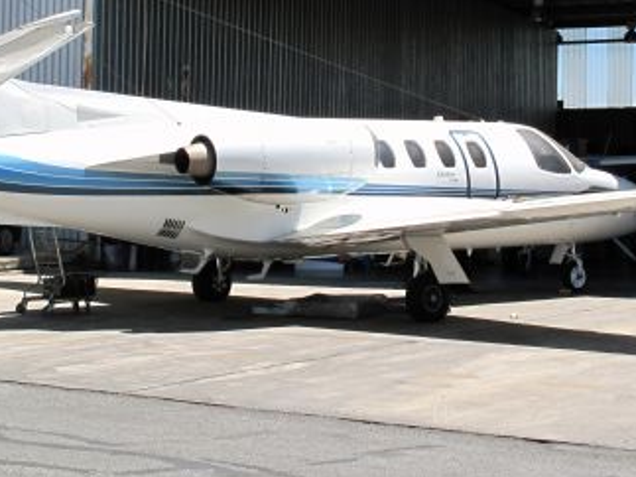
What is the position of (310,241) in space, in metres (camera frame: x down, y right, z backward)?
(0.04, -0.11, -17.98)

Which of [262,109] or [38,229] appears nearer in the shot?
[38,229]

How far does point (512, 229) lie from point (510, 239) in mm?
265

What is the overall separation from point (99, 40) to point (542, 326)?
12.5 m

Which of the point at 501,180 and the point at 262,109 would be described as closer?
the point at 501,180

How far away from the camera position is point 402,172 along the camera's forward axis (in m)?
19.4

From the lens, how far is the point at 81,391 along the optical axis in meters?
11.8

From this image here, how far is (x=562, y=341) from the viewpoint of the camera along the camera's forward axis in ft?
51.5

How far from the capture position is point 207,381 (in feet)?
40.8

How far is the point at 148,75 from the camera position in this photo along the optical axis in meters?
26.8

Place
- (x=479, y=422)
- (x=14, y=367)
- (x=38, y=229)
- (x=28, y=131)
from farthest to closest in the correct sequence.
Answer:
(x=38, y=229)
(x=28, y=131)
(x=14, y=367)
(x=479, y=422)

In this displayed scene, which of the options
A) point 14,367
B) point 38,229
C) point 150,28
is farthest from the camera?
point 150,28

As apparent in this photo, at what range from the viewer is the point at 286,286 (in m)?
24.1

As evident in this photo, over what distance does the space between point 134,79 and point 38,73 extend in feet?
8.53

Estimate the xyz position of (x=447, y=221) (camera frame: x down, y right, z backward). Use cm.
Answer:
(-23, 175, -1687)

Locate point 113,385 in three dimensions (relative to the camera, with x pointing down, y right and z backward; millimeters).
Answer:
(1407, -1969, -12103)

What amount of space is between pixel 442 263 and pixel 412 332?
1.35 meters

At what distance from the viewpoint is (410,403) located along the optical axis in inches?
445

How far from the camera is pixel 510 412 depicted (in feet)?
35.6

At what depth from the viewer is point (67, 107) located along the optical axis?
1645cm

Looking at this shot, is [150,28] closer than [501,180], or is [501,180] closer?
[501,180]

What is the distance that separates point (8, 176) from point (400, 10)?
2173cm

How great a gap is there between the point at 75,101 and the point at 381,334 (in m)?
5.08
